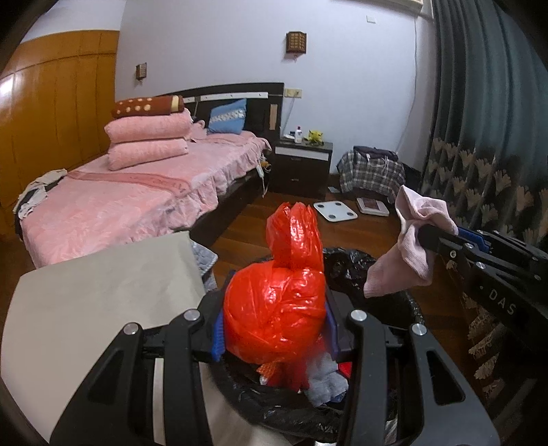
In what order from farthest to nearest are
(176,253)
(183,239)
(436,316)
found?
(436,316) → (183,239) → (176,253)

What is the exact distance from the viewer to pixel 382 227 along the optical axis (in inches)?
58.91

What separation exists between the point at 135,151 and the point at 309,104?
5.161 feet

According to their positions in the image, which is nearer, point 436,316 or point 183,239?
point 183,239

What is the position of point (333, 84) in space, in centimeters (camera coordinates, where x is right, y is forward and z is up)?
(55.1, 162.3, 133.0)

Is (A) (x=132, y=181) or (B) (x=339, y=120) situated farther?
(B) (x=339, y=120)

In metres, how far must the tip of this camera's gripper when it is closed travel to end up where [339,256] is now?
0.295

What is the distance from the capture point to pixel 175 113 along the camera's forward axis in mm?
1156

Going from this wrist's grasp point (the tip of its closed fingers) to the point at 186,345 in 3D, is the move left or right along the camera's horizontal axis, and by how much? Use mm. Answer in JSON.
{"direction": "left", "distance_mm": 30}

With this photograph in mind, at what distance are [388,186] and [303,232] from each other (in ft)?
6.270

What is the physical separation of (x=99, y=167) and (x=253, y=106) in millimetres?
1542

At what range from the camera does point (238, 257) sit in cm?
116.1

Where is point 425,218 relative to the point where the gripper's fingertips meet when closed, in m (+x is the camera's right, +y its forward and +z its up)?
(0.115, 0.002, 0.040)

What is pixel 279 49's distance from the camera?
5.077 feet

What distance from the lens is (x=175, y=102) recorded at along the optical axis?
111.5 cm

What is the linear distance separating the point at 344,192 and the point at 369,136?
634 millimetres

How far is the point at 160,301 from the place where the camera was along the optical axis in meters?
0.302

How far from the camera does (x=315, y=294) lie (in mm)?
88

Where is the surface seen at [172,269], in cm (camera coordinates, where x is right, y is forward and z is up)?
(-20.2, 37.1, -8.5)

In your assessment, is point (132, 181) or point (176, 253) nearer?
point (176, 253)

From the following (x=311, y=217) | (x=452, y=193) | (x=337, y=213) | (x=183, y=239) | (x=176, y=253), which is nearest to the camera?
(x=311, y=217)

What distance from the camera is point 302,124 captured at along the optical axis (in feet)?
6.201

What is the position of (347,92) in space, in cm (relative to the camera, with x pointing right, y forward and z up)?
(67.8, 162.3, 125.5)

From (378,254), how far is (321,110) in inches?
55.71

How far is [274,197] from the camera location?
6.051ft

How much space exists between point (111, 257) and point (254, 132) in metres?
1.896

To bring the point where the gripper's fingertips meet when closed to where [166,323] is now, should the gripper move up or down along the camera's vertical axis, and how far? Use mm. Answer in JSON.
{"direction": "down", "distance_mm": 115}
